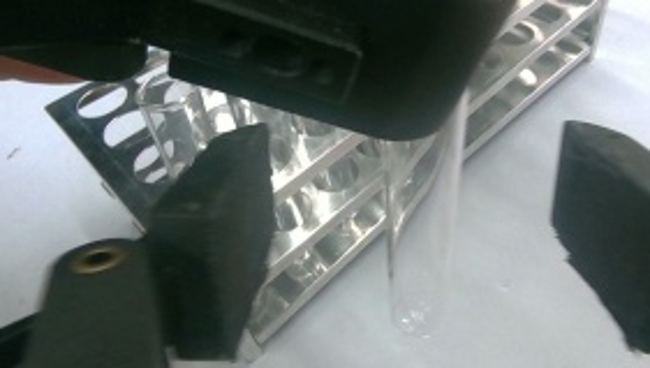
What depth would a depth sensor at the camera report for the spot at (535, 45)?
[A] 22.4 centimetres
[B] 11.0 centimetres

A

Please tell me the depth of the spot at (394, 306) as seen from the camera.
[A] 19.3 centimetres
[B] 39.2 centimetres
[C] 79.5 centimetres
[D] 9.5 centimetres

A

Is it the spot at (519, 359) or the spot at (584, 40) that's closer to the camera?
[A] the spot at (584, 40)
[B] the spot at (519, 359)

B

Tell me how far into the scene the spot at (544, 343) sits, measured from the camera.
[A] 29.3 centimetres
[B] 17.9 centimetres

B

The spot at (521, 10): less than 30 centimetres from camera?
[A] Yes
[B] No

A

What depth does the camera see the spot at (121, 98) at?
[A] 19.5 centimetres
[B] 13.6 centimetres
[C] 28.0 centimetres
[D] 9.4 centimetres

A

